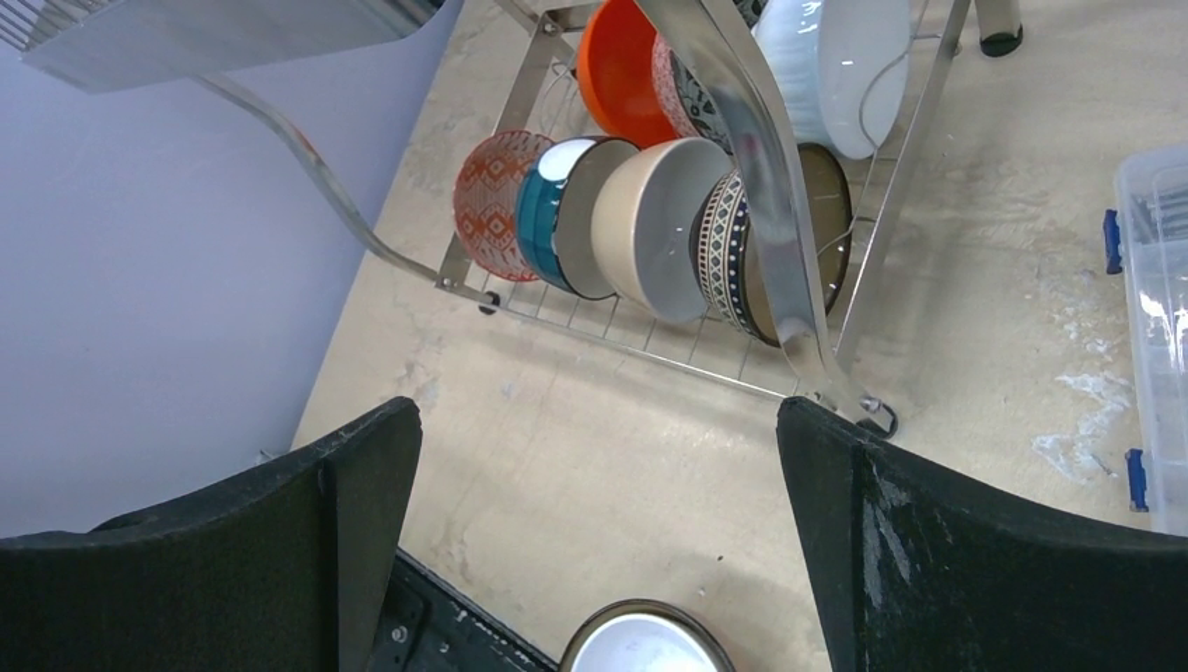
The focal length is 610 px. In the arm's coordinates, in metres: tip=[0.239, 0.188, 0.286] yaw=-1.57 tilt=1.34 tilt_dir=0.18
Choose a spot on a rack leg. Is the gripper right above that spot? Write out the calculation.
Rack leg: at (996, 35)
Going straight down, the gripper lands at: (883, 515)
Error right in the picture: about 0.119 m
Error up in the picture: about 0.282 m
Picture right, in the arm's axes = (cos(yaw), sin(yaw)) = (cos(-1.57), sin(-1.57)) = (0.001, -1.000)
Picture up, in the arm's axes = (-sin(yaw), cos(yaw)) = (1.000, 0.001)
Move = error right * picture right + error up * picture up = 0.119 * (0.001, -1.000) + 0.282 * (1.000, 0.001) = (0.282, -0.119) m
Goal = tip + move = (0.239, 0.188) + (0.282, -0.119) = (0.521, 0.069) m
Length of the move = sqrt(0.282^2 + (-0.119)^2) = 0.306 m
Lined up (within 0.02 m)? 0.306 >= 0.02, so no
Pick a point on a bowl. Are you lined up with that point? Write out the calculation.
Bowl: at (653, 192)
Going straight down, the gripper lands at: (883, 515)
Error right in the picture: about -0.061 m
Error up in the picture: about 0.167 m
Picture right, in the arm's axes = (cos(yaw), sin(yaw)) = (cos(-1.57), sin(-1.57)) = (0.001, -1.000)
Picture up, in the arm's axes = (-sin(yaw), cos(yaw)) = (1.000, 0.001)
Move = error right * picture right + error up * picture up = -0.061 * (0.001, -1.000) + 0.167 * (1.000, 0.001) = (0.167, 0.061) m
Goal = tip + move = (0.239, 0.188) + (0.167, 0.061) = (0.406, 0.249) m
Length of the move = sqrt(0.167^2 + 0.061^2) = 0.178 m
Lined up (within 0.02 m)? 0.178 >= 0.02, so no
